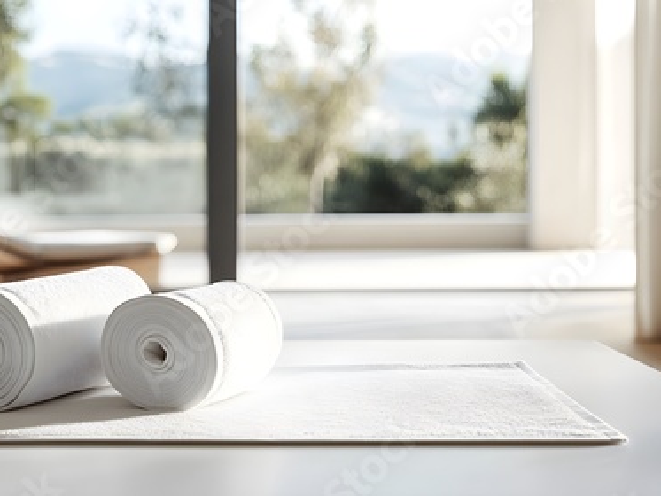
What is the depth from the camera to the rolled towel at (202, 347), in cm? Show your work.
Edges: (101, 364), (283, 332)
Physical size parallel to the image plane ≈ 36.2 cm
Size in the image = √((283 − 101)² + (364 − 332)²) = 185 px
Focal length ≈ 1360 px
Distance = focal length × physical size / size in the image = 1360 × 36.2 / 185 = 266.1 cm
